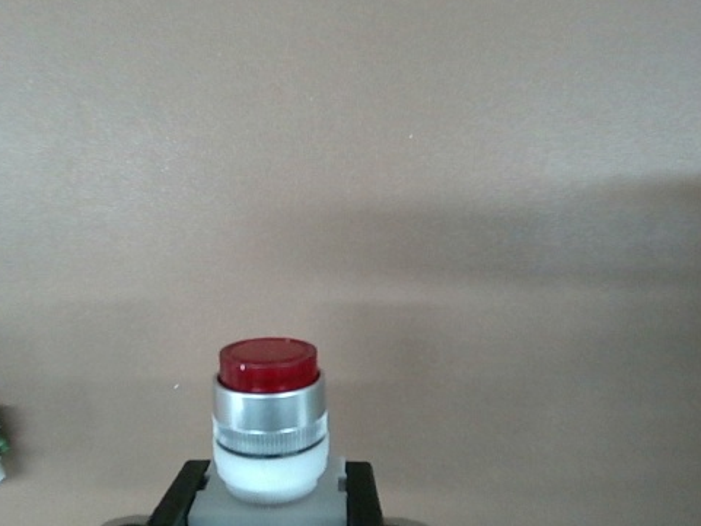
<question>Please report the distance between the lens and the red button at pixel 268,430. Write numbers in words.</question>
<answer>five inches</answer>
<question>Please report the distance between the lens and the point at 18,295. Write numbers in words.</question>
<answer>nine inches</answer>
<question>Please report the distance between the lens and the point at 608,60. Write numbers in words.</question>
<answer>ten inches</answer>
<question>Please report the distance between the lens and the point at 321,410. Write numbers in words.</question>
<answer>five inches</answer>
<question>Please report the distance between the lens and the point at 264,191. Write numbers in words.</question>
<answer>nine inches</answer>
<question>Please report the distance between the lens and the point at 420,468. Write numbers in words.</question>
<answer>ten inches</answer>
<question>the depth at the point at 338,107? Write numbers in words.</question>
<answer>nine inches</answer>
